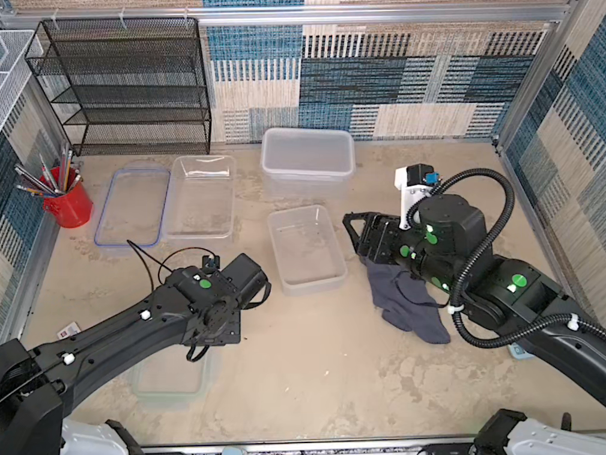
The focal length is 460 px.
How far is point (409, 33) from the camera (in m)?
1.027
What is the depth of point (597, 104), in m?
0.905
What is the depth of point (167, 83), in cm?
111.2
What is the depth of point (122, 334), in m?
0.496
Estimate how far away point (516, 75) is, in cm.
111.3
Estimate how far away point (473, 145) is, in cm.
125.3
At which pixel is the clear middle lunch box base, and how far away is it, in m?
(309, 255), 1.013 m
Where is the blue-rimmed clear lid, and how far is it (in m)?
(134, 207), 1.114 m
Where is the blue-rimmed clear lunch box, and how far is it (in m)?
(200, 193), 1.134 m
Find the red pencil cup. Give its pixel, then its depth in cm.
(72, 209), 103.0 cm
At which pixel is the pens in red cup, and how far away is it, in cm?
(68, 172), 103.2 cm
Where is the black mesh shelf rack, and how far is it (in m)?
(117, 85), 1.112 m
